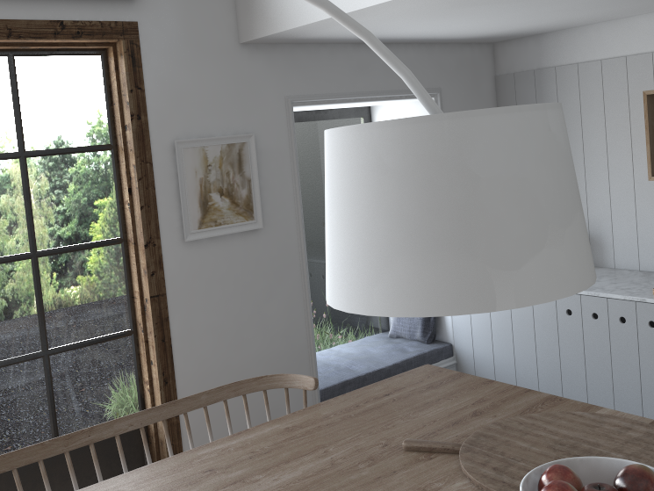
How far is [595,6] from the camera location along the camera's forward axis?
3591 mm

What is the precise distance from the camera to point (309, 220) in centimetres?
481

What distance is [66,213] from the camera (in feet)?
11.2

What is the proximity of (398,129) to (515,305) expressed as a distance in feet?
0.99

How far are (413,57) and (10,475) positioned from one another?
2.97 metres

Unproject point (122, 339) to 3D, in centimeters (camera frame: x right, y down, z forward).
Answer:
(-94, 43, 363)

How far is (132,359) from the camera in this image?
3.66 metres

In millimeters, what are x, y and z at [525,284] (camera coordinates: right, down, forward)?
(284, 55, 1118)

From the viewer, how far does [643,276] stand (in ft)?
13.8

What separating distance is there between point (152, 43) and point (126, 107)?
12.5 inches

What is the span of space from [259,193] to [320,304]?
4.17ft

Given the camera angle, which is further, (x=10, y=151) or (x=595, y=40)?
(x=595, y=40)

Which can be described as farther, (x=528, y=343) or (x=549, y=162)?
(x=528, y=343)

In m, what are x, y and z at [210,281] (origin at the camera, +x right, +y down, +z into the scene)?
(-0.56, 0.17, 3.73)

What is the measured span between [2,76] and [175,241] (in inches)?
40.6

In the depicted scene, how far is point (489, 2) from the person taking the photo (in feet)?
10.3

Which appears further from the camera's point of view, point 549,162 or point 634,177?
point 634,177

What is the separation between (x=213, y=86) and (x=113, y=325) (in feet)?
3.96

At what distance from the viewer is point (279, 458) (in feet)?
7.56

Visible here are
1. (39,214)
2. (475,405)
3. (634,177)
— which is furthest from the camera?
(634,177)

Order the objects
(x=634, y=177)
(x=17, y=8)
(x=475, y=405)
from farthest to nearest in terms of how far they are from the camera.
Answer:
(x=634, y=177) > (x=17, y=8) > (x=475, y=405)

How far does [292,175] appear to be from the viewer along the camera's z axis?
398 cm

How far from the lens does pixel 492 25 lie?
12.9ft
